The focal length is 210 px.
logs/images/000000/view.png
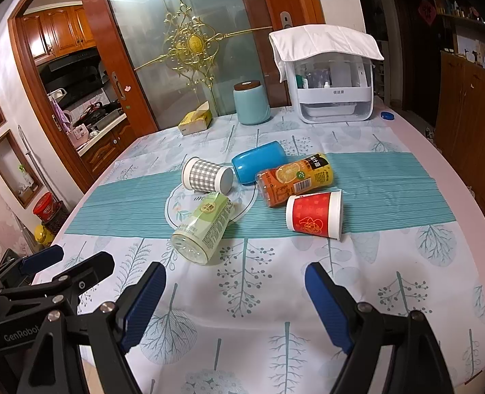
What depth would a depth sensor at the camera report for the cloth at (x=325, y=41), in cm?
39.4 centimeters

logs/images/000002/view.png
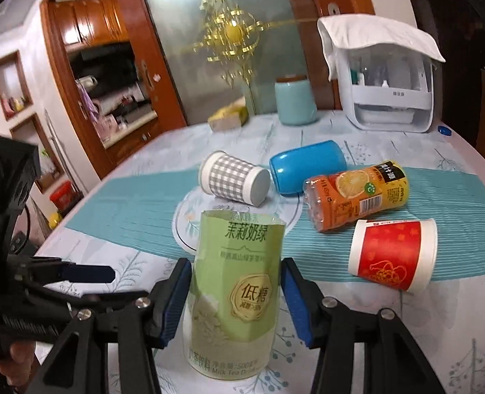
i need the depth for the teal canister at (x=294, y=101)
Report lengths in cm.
49.1 centimeters

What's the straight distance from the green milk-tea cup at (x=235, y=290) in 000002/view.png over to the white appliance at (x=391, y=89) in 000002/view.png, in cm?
50.4 centimeters

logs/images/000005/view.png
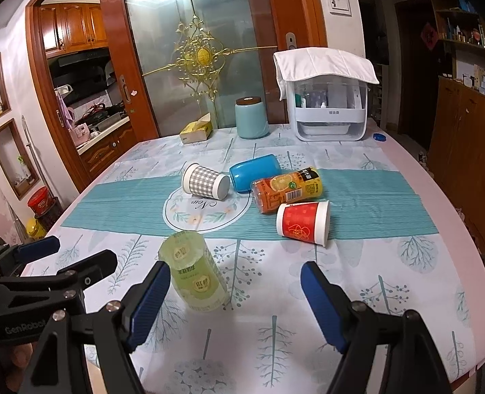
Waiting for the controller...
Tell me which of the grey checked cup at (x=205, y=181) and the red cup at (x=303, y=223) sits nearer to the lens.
The red cup

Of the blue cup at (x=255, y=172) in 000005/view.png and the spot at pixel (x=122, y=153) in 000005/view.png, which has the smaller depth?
The blue cup at (x=255, y=172) in 000005/view.png

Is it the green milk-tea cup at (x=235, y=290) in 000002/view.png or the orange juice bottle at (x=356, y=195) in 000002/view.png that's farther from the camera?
The orange juice bottle

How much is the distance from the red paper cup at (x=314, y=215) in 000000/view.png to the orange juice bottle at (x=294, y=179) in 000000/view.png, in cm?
8.5 centimeters

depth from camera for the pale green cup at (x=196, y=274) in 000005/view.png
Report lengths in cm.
19.9 centimeters

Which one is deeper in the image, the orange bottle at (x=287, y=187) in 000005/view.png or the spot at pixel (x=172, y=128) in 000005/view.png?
The spot at pixel (x=172, y=128) in 000005/view.png

